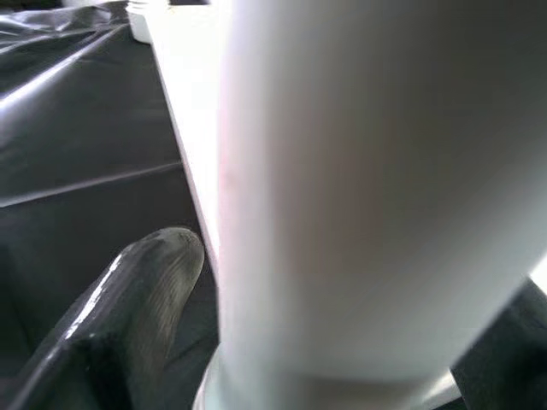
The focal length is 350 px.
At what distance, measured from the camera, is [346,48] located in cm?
8.6

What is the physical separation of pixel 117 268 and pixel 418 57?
8.1 centimetres

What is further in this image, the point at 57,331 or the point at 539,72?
the point at 539,72

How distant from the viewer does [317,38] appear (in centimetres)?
9.3

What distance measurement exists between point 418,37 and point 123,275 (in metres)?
0.081

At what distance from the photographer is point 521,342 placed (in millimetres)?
62

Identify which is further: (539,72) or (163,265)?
(539,72)

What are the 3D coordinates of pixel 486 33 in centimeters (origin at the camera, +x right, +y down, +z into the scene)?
(4.5, -3.5, 7.2)

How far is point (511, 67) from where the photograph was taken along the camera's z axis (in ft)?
0.251

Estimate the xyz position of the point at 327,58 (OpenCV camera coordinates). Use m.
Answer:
(0.015, -0.039, 0.094)

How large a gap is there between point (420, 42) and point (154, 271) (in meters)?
0.074

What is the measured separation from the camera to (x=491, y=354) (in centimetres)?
6.9

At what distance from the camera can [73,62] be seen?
34.0cm

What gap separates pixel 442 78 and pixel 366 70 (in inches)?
0.73

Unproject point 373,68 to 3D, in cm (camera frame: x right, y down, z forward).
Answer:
(2.5, -3.3, 8.7)

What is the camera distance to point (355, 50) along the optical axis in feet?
0.278

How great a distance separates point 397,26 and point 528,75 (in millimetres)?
47

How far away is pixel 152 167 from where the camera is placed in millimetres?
215

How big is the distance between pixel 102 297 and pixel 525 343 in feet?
0.258

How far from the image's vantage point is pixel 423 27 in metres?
0.075
